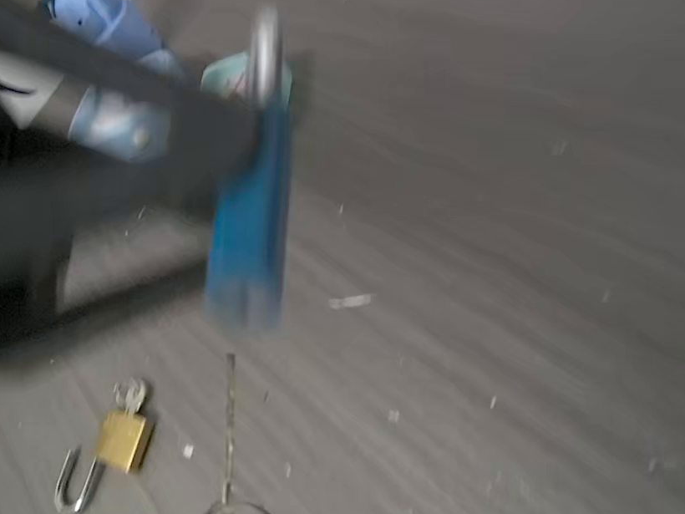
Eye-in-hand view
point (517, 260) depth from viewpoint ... 28.8 centimetres
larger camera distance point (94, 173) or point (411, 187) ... point (411, 187)
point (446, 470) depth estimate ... 25.5 centimetres
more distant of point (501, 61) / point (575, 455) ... point (501, 61)
